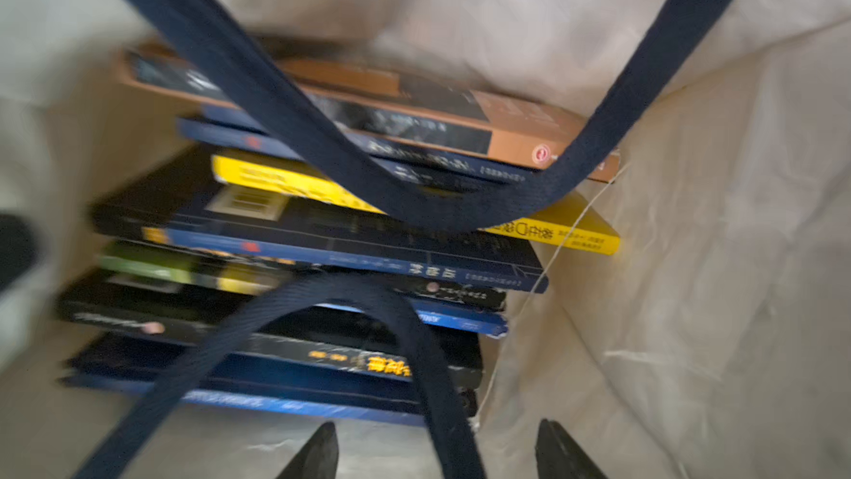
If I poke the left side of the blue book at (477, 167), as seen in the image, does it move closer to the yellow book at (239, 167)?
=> No
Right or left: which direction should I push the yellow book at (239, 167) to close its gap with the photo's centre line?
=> Right
